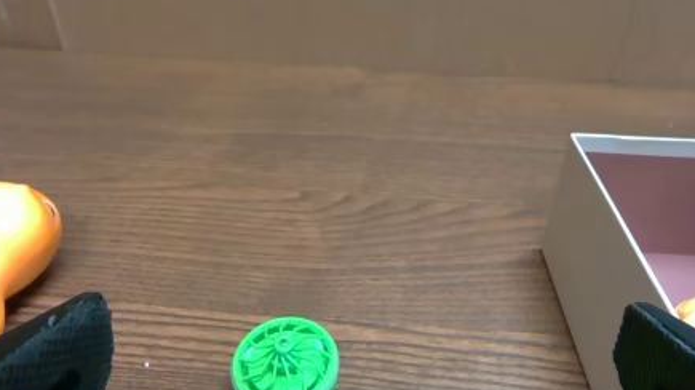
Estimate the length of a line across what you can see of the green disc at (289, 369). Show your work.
Real size ~ 4.9 cm
Endpoints: (232, 369), (337, 369)
Size in the image = 337 - 232 = 105 px
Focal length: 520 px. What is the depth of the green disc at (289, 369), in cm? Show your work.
Depth = focal length * real size / size in the image = 520 * 4.9 / 105 = 24.3 cm
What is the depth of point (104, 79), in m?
0.569
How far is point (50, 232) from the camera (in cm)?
30.0
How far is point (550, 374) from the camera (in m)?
0.272
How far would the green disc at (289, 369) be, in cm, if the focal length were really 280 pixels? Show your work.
Depth = focal length * real size / size in the image = 280 * 4.9 / 105 = 13.1 cm
